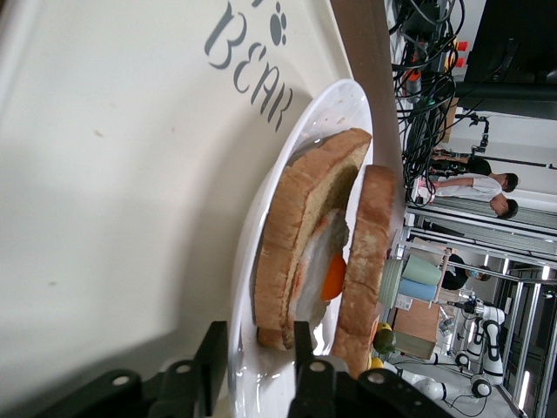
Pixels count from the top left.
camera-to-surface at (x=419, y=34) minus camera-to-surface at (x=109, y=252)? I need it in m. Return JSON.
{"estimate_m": 0.40}
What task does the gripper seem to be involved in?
It seems to be making or handling a sandwich on a plate.
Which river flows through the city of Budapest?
The Danube
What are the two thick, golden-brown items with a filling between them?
Slices of bread
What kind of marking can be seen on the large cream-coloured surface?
It has dark lettering with a small paw-print-like design beside it.
